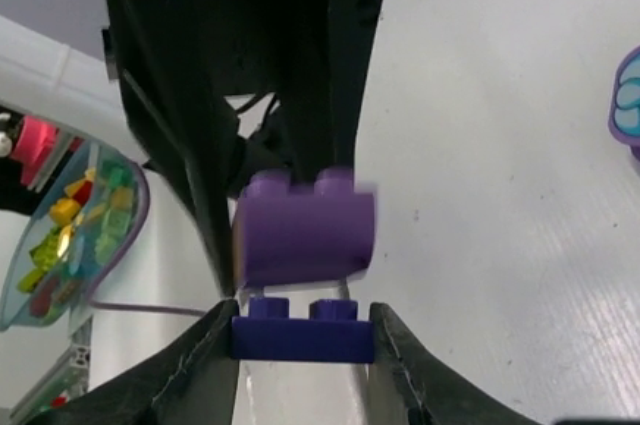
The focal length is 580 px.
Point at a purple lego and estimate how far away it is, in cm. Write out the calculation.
Location: (300, 233)
Endpoints: (234, 230), (375, 224)
Apparent span = √((375 − 234)² + (230 − 224)²) = 141 px
Real span ≈ 3.2 cm
Depth = focal length × real span ÷ apparent span = 580 × 3.2 ÷ 141 = 13.2 cm
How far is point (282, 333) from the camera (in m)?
0.126
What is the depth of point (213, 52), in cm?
18.8
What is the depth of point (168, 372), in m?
0.095
